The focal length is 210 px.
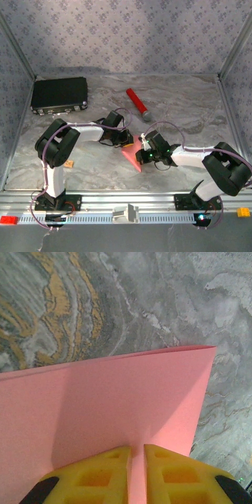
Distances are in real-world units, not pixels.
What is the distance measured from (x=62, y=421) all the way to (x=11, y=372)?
2.1cm

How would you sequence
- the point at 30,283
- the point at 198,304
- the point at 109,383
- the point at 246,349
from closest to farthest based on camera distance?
the point at 30,283
the point at 109,383
the point at 198,304
the point at 246,349

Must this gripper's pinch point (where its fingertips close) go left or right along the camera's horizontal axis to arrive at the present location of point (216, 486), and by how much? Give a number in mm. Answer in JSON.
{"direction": "right", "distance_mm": 21}

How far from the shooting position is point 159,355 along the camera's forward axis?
0.083m

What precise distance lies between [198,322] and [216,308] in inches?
0.60

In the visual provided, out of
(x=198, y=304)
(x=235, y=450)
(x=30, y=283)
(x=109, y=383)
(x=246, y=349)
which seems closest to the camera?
(x=30, y=283)

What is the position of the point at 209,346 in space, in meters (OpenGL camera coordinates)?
(0.044, 0.017, -0.108)

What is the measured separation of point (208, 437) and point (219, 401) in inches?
1.14

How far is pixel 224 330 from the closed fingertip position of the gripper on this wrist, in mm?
83

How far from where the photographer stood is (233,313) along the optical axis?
0.114 m

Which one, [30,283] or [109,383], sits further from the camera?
[109,383]

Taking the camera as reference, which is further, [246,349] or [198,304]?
[246,349]

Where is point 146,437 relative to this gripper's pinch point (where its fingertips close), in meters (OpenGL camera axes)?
(0.005, 0.007, -0.003)

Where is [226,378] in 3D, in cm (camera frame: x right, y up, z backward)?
(6.8, -0.1, -13.7)

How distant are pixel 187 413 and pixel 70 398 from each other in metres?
0.074

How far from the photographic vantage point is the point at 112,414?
7.6 centimetres

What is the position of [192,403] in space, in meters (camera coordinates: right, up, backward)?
(0.037, -0.015, -0.114)

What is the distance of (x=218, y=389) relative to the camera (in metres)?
0.134

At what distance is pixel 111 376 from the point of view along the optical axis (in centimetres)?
7.0

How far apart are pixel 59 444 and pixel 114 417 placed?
0.022 m

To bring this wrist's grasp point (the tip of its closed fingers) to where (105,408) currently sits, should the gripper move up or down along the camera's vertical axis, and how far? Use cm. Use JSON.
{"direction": "up", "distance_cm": 2.4}

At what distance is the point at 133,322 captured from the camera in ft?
0.231

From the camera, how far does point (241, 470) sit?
26.8 cm

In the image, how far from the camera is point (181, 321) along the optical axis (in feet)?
0.285

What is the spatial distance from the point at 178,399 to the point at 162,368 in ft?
0.081

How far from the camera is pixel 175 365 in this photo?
9.1 cm

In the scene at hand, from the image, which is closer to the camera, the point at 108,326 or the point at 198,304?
the point at 108,326
